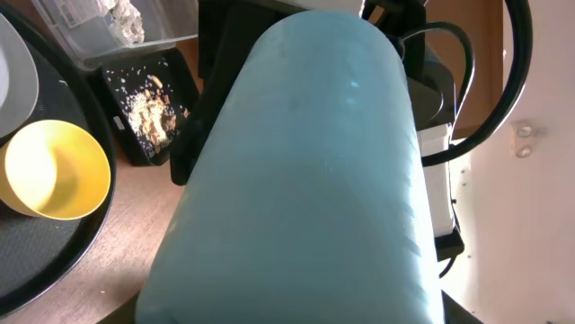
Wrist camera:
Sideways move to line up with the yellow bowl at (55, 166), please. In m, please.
0.303 m to the left.

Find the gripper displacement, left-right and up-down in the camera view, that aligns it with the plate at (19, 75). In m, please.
0.326 m to the left; 0.013 m up.

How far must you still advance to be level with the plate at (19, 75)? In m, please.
Approx. 0.289 m.

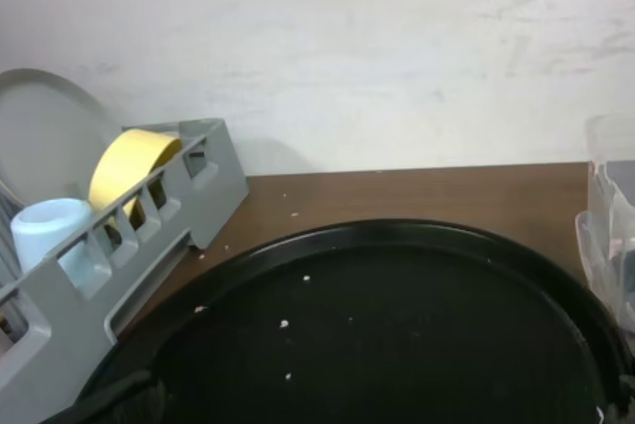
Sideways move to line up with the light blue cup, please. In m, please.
0.274 m to the left.

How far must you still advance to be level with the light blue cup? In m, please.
Approx. 0.269 m.

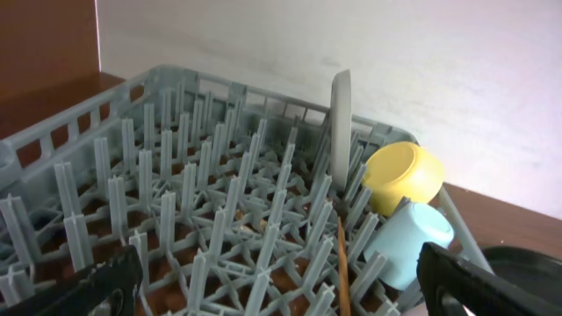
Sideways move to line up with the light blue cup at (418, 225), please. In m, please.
0.146 m to the right.

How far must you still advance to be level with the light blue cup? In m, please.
Approx. 0.171 m.

